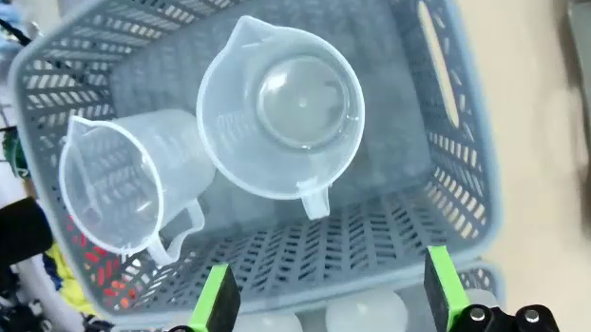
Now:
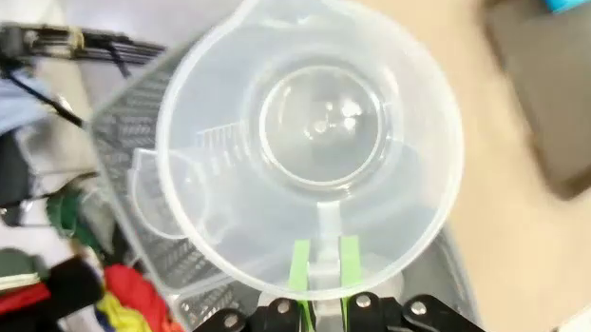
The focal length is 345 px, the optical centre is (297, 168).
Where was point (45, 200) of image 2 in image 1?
[2, 134]
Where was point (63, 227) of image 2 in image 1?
[17, 166]
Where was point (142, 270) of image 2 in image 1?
hidden
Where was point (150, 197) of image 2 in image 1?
[83, 177]
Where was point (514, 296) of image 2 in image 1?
out of view
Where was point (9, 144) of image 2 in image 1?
out of view
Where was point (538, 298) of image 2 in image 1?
out of view
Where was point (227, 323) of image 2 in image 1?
on the gripper
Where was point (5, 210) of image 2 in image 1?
out of view
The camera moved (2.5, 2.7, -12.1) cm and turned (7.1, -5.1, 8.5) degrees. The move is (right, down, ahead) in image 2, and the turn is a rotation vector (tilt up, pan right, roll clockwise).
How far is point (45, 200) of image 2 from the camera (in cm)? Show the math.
In image 1: (2, 134)
Lens distortion: too large to triangulate
Estimated depth ≈ 139.0 cm
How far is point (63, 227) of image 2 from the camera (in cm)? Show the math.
In image 1: (17, 166)
Lens distortion: too large to triangulate
Estimated depth ≈ 134.3 cm
